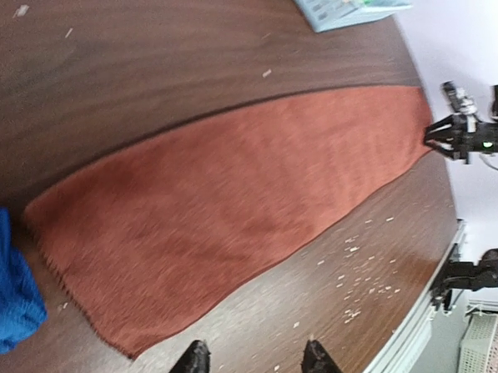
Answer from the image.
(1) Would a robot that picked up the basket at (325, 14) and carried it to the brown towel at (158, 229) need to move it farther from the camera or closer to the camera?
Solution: closer
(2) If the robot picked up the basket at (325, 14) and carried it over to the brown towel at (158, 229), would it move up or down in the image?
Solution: down
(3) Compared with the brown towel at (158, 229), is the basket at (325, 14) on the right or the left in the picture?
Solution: right
